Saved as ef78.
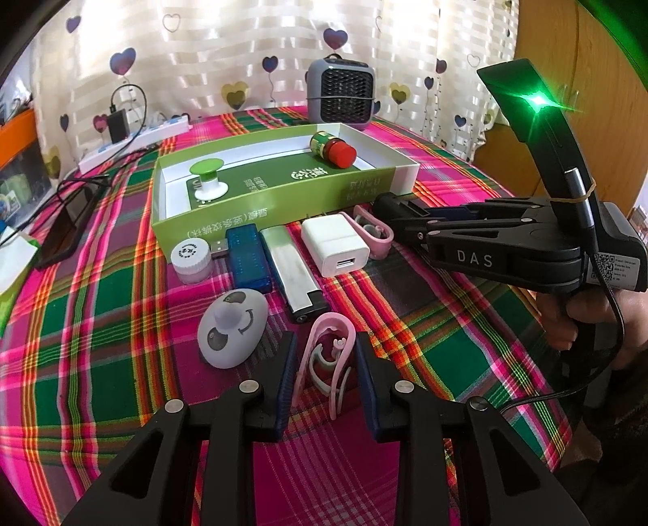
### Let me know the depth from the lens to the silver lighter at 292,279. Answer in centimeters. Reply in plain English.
The silver lighter at 292,279 sits 14.4 cm from the camera.

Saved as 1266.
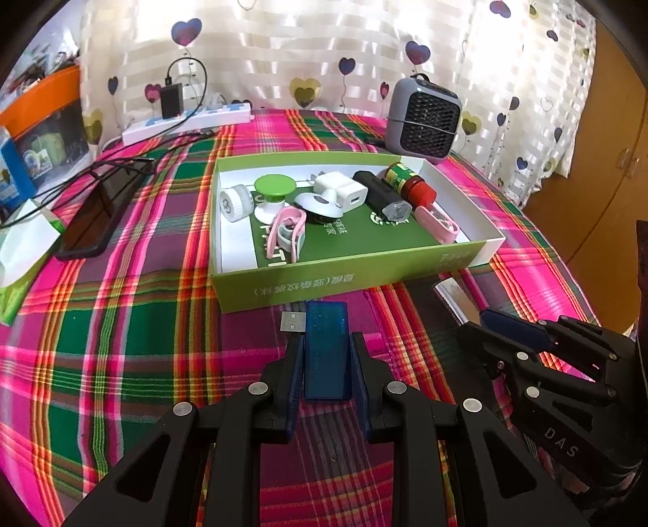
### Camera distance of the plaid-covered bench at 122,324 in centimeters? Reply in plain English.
The distance from the camera to the plaid-covered bench at 122,324 comes out to 12.2 cm.

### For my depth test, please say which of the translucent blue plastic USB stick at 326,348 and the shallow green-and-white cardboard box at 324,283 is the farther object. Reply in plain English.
Comparing the translucent blue plastic USB stick at 326,348 with the shallow green-and-white cardboard box at 324,283, the object at greater depth is the shallow green-and-white cardboard box.

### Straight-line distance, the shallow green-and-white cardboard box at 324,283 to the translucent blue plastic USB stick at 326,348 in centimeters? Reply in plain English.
The translucent blue plastic USB stick at 326,348 lies at a distance from the shallow green-and-white cardboard box at 324,283 of about 4.3 cm.

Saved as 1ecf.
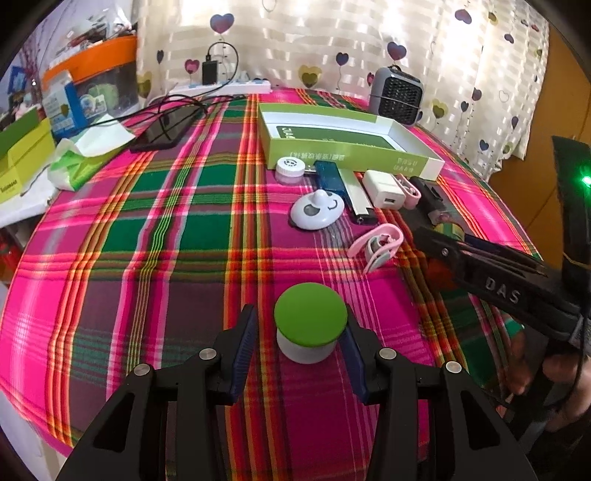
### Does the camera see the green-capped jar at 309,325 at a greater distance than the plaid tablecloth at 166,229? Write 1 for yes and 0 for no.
0

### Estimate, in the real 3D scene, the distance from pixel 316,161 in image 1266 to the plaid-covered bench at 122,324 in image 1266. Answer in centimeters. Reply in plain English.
Pixel 316,161 in image 1266 and the plaid-covered bench at 122,324 in image 1266 are 22.1 cm apart.

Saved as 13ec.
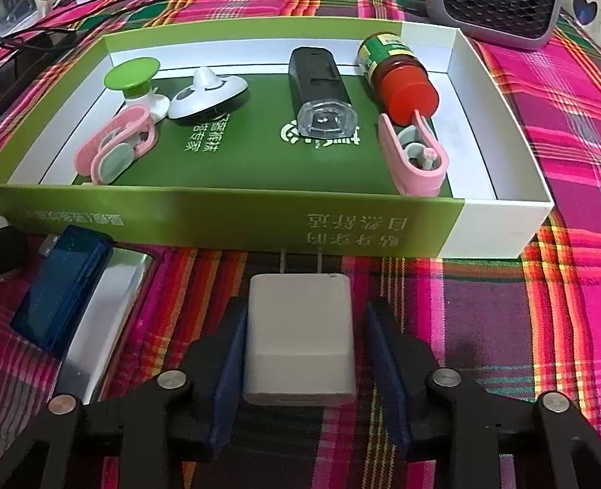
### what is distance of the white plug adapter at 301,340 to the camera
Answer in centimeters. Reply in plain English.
The white plug adapter at 301,340 appears at a camera distance of 10.5 cm.

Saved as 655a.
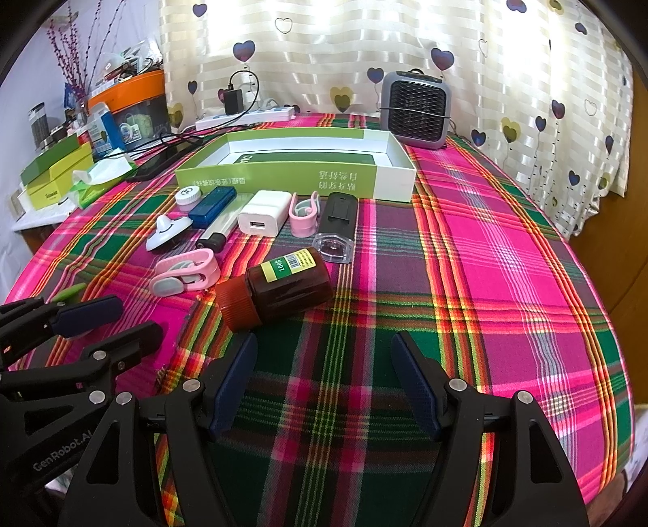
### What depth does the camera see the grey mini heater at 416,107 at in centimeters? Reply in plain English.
Relative to the camera, the grey mini heater at 416,107 sits at a depth of 31.3 cm.

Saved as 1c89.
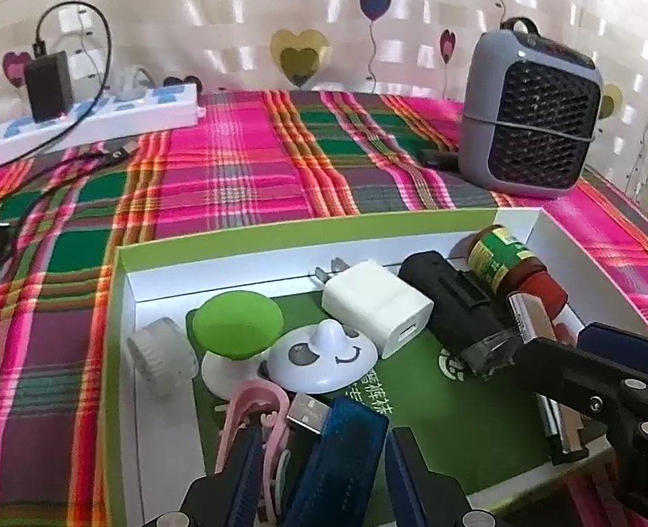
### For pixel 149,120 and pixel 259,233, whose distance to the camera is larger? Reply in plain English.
Of pixel 149,120 and pixel 259,233, the camera is farther from pixel 149,120.

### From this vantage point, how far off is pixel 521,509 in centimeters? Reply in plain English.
From the lens, pixel 521,509 is about 13.0 cm away.

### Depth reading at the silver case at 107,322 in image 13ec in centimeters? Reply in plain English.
From where the picture was taken, the silver case at 107,322 in image 13ec is about 12.0 cm away.

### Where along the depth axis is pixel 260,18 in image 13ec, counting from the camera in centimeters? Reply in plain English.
Looking through the camera, pixel 260,18 in image 13ec is about 19.4 cm away.

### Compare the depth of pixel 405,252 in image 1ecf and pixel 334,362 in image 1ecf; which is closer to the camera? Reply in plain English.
Looking at pixel 405,252 in image 1ecf and pixel 334,362 in image 1ecf, what sits nearer the lens is pixel 334,362 in image 1ecf.

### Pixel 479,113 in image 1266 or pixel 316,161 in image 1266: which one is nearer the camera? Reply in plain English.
The nearer to the camera, of pixel 479,113 in image 1266 and pixel 316,161 in image 1266, is pixel 316,161 in image 1266.

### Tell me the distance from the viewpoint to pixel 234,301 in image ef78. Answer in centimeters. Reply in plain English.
The distance from the camera to pixel 234,301 in image ef78 is 11.7 cm.

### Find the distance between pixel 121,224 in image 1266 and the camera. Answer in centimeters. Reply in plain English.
The range from the camera to pixel 121,224 in image 1266 is 17.8 cm.

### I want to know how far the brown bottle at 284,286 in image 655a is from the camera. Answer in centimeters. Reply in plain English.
The camera depth at the brown bottle at 284,286 in image 655a is 11.4 cm.

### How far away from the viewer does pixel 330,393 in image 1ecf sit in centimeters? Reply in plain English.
The distance from the camera to pixel 330,393 in image 1ecf is 10.2 cm.

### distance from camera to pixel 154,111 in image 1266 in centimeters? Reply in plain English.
The camera is separated from pixel 154,111 in image 1266 by 36.1 cm.

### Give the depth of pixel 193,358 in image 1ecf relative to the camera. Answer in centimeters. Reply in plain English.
The z-distance from the camera to pixel 193,358 in image 1ecf is 7.1 cm.

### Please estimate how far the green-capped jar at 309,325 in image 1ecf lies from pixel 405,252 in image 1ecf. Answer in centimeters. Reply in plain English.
The actual distance between the green-capped jar at 309,325 in image 1ecf and pixel 405,252 in image 1ecf is close to 12.0 cm.

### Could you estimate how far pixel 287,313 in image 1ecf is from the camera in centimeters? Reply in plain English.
Along the camera's viewing axis, pixel 287,313 in image 1ecf is 9.8 cm out.

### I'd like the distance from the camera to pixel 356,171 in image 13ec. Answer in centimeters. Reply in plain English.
The photo places pixel 356,171 in image 13ec at a depth of 16.5 cm.

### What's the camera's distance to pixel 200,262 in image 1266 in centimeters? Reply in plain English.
The distance from the camera to pixel 200,262 in image 1266 is 16.3 cm.

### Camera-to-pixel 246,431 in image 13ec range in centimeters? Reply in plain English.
The z-distance from the camera to pixel 246,431 in image 13ec is 10.7 cm.

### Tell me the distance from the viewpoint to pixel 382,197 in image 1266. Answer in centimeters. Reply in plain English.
The distance from the camera to pixel 382,197 in image 1266 comes out to 21.3 cm.

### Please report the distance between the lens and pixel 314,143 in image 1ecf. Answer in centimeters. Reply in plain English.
As far as I can tell, pixel 314,143 in image 1ecf is 20.3 cm from the camera.

